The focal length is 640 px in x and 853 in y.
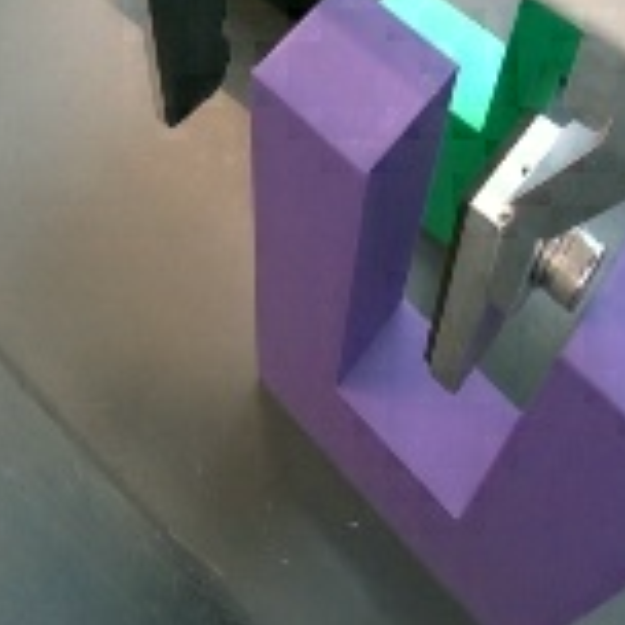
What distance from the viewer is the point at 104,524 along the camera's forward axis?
171 millimetres

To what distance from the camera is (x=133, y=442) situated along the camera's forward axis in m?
0.20

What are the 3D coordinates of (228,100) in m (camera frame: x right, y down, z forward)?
(-0.034, -0.064, 0.261)

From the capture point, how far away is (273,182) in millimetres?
142

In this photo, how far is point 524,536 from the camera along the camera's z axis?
14.2 cm

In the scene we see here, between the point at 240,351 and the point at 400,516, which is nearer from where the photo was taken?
the point at 400,516

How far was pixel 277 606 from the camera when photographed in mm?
184

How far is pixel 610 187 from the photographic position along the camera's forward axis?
0.302ft

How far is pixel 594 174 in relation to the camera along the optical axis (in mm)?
92

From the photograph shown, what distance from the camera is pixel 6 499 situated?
15.9cm

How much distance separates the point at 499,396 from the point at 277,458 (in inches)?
2.73

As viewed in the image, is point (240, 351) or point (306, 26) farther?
point (240, 351)

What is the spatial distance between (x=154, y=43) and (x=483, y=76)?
118mm

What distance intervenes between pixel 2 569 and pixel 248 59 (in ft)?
0.60

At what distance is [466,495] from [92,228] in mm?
151

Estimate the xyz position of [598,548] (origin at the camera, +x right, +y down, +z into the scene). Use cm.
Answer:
(5.5, 3.4, 12.5)

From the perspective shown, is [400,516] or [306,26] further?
[400,516]

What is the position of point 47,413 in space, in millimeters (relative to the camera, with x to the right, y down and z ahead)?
(-87, 25, 204)

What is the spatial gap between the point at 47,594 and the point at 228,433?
0.235 ft

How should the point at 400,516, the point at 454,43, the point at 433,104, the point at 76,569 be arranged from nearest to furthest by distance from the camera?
1. the point at 433,104
2. the point at 76,569
3. the point at 400,516
4. the point at 454,43

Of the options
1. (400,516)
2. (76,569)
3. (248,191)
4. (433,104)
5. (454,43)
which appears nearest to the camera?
(433,104)

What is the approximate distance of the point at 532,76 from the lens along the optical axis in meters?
0.18

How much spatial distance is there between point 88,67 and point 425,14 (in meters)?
0.14
